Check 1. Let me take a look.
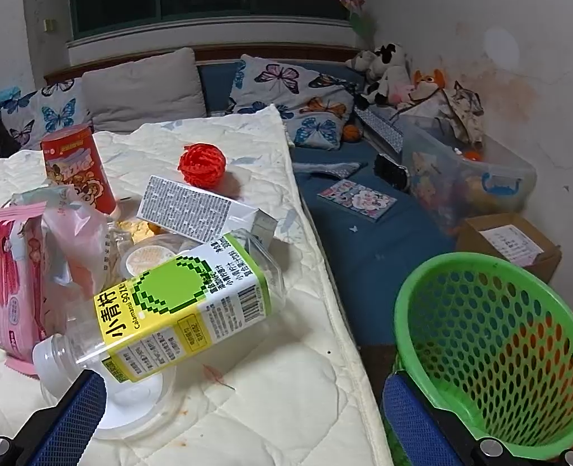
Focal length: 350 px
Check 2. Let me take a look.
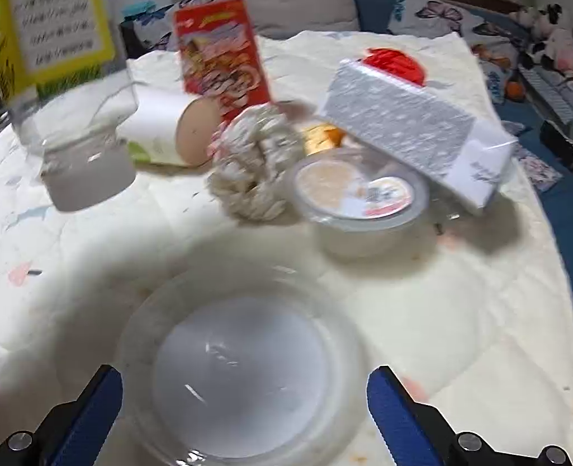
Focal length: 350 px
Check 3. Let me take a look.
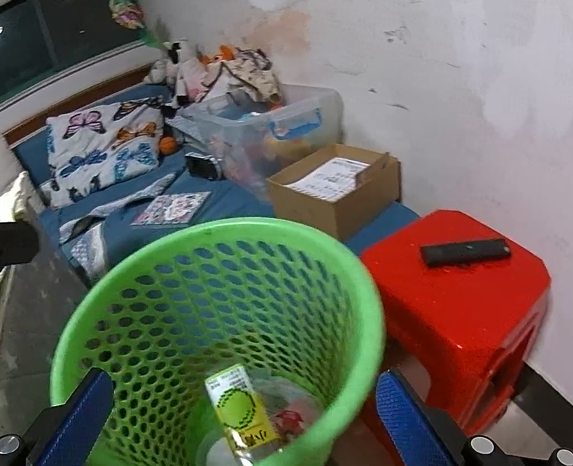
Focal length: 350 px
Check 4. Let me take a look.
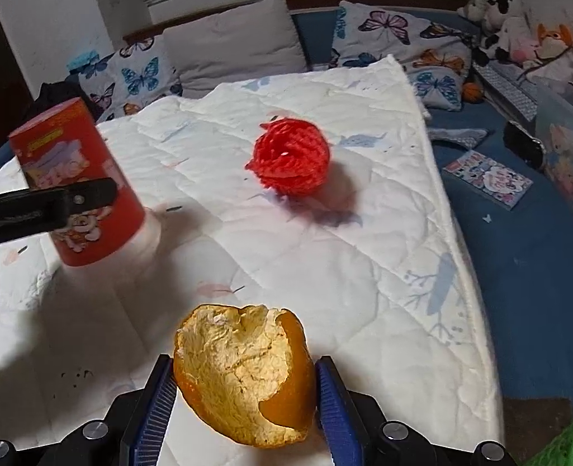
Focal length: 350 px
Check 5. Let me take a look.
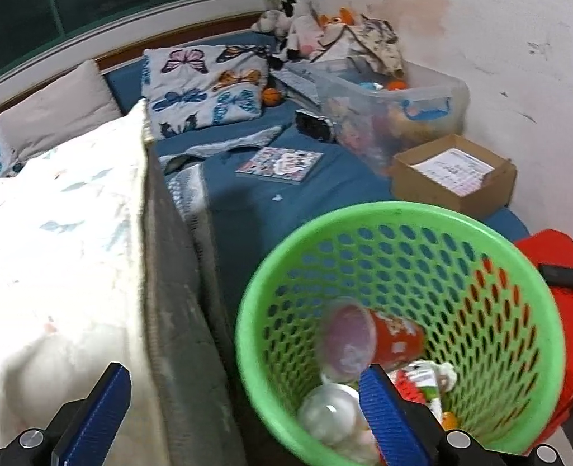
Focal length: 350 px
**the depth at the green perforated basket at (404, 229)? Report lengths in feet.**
1.1 ft

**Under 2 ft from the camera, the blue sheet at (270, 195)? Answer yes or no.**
No

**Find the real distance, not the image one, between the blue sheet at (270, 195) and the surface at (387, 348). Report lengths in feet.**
2.0 ft

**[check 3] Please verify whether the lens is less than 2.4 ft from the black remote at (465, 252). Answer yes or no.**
Yes

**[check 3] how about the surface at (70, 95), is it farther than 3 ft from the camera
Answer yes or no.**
Yes

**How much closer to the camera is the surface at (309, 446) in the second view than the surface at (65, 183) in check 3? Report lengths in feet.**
4.1 ft

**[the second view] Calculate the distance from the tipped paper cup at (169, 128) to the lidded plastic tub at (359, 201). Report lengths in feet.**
0.5 ft

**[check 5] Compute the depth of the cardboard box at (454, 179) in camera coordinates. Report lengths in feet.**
2.5 ft

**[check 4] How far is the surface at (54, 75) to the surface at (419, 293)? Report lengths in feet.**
7.8 ft

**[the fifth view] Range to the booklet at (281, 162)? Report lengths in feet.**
3.3 ft

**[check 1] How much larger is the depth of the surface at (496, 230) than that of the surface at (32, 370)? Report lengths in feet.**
2.2 ft

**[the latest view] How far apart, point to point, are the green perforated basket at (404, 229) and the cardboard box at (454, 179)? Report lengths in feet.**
1.7 ft

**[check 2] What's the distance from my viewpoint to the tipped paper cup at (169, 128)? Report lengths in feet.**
0.7 ft

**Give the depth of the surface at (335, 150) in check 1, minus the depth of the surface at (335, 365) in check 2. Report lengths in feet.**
4.4 ft

